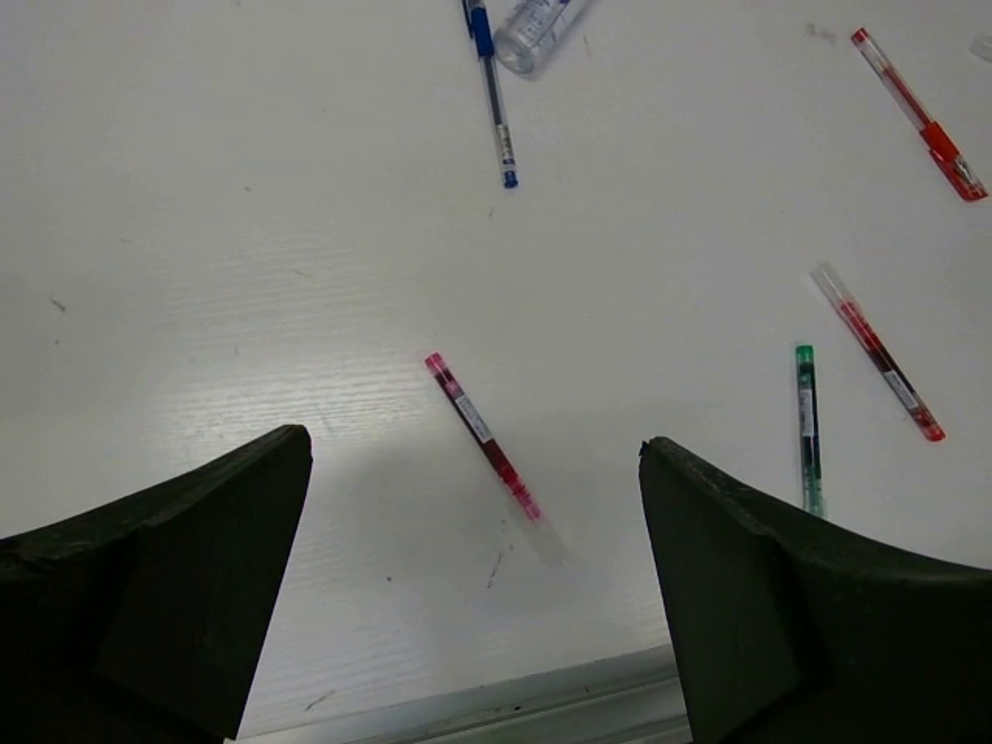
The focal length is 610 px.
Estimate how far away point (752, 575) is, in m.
0.08
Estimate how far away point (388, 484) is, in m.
0.34
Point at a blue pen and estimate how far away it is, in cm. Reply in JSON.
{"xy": [501, 132], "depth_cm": 37.1}
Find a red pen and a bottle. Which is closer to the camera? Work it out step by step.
Red pen: pixel (946, 154), depth ~ 42.7 cm
Bottle: pixel (535, 27), depth ~ 38.5 cm
Comparison: 38.5 < 42.7
Closer: bottle
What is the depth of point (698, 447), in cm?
37.6
